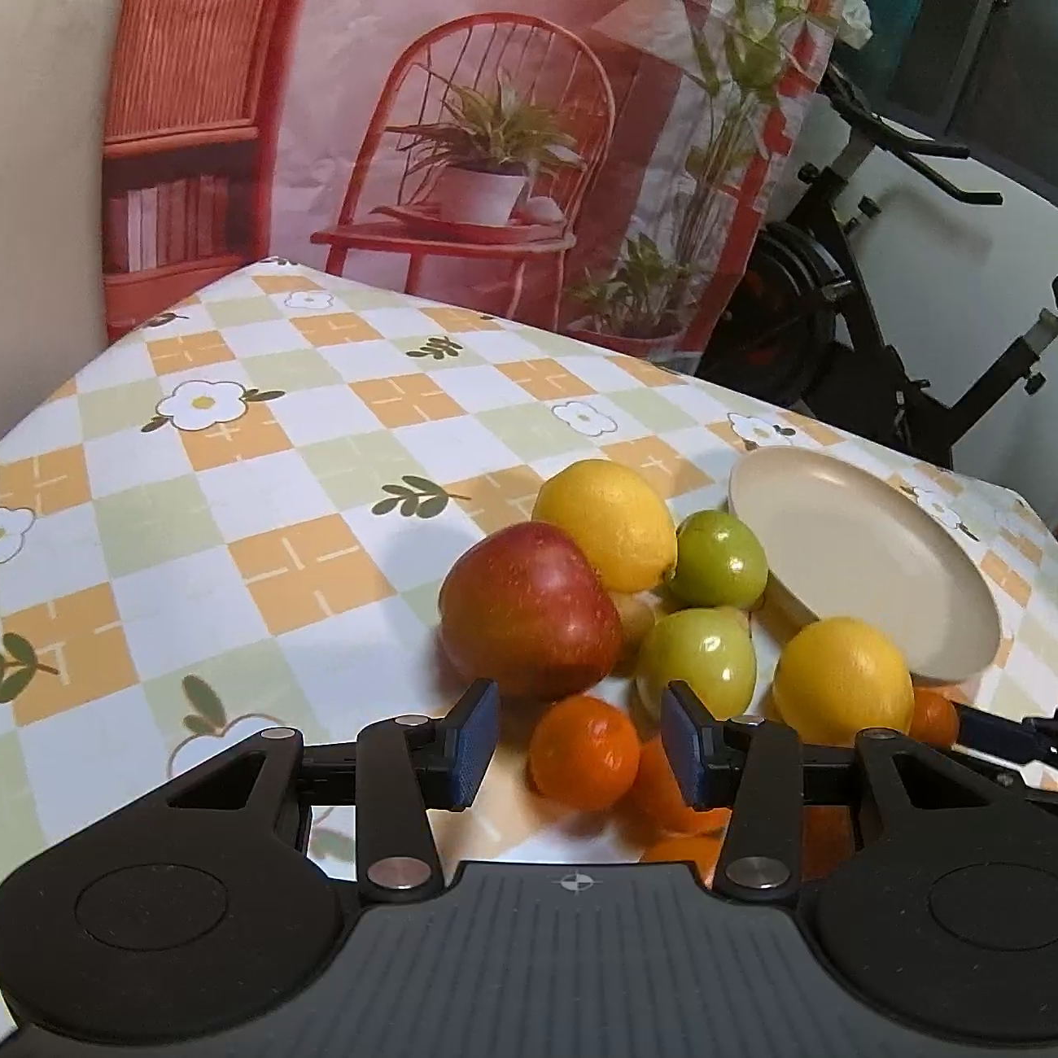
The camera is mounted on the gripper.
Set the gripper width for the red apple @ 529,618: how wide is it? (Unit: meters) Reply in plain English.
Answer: The width across the red apple @ 529,618 works out to 0.055 m.
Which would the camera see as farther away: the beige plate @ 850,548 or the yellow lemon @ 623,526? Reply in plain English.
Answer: Given the beige plate @ 850,548 and the yellow lemon @ 623,526, the farther one from the lens is the beige plate.
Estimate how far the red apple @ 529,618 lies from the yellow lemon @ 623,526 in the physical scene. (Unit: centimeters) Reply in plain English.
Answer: The direct distance between the yellow lemon @ 623,526 and the red apple @ 529,618 works out to 7.2 cm.
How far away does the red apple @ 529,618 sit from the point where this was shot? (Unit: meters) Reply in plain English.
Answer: The distance from the camera to the red apple @ 529,618 is 0.185 m.
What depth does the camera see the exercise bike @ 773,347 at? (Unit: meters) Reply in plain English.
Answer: The exercise bike @ 773,347 sits 1.359 m from the camera.
